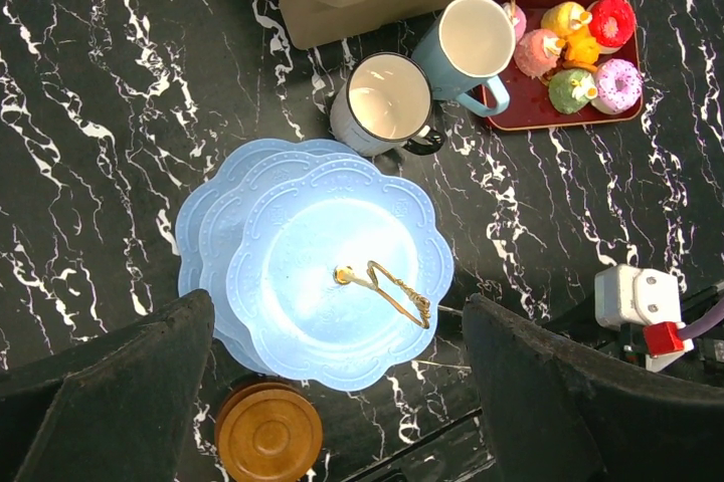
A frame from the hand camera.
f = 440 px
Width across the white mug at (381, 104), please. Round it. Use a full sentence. Measured across, the white mug at (381, 104) comes to 10 centimetres.
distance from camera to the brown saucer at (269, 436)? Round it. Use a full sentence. From the viewpoint of this photo, the brown saucer at (269, 436) is 46 centimetres away.
